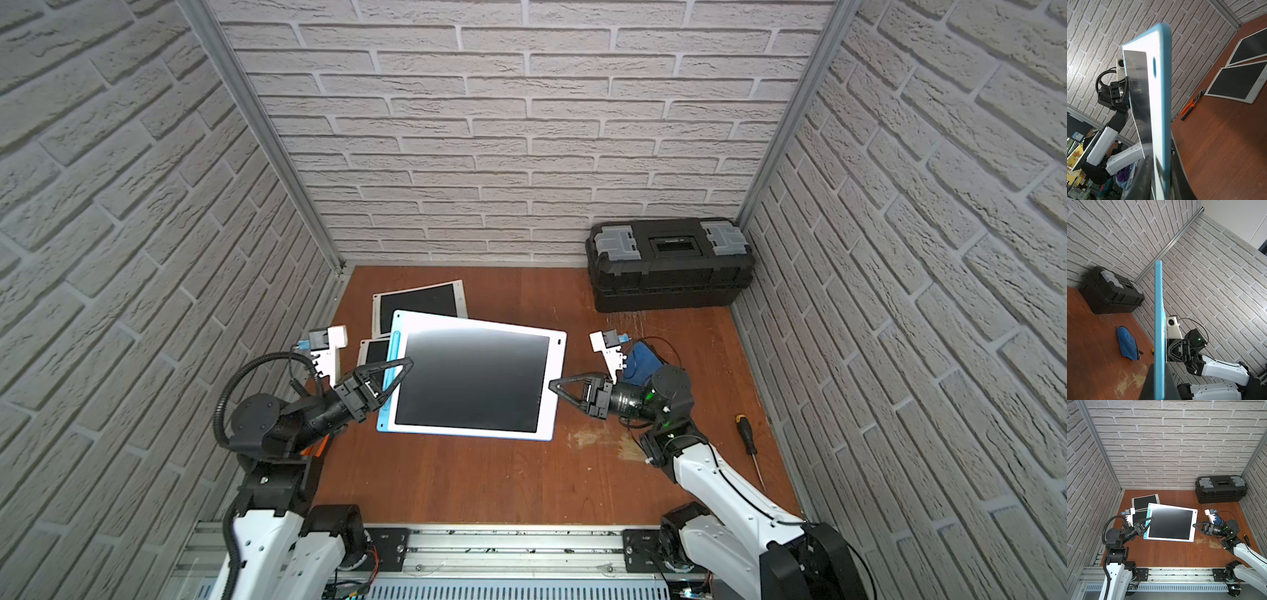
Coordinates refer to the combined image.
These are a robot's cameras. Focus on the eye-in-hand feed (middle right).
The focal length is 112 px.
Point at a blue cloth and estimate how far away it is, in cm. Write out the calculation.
Location: (1127, 342)
Endpoints: (1117, 329), (1136, 360)
Span in the image = √((1136 - 1117)² + (360 - 329)²) = 36 px
True span ≈ 18.0 cm
Depth = focal length × true span / span in the image = 112 × 18.0 / 36 = 56.0 cm
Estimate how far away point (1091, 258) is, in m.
0.58
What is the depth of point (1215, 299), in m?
0.74
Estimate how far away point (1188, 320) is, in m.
0.78
